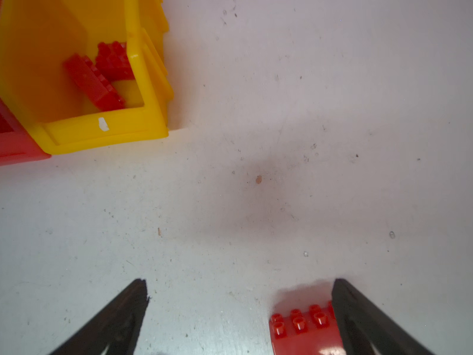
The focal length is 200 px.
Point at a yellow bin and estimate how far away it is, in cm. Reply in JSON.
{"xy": [44, 31], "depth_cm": 19.8}
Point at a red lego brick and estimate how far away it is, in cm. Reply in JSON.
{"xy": [87, 77], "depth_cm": 20.1}
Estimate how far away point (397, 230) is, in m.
0.177
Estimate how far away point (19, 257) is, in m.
0.206
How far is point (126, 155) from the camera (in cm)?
21.8
